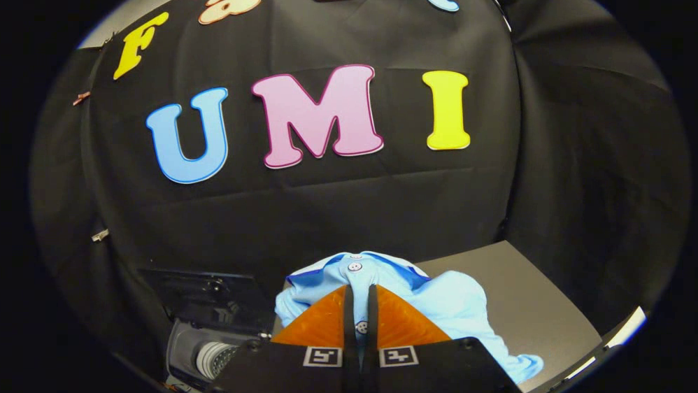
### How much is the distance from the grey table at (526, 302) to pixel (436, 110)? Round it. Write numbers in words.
Sixty-five centimetres

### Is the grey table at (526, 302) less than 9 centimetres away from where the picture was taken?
No

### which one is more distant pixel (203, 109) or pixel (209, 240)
Pixel (209, 240)

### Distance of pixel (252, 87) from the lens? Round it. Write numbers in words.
Fifty-six centimetres

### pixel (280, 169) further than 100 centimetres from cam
No

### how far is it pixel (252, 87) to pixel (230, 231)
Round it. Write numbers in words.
Fifty-three centimetres

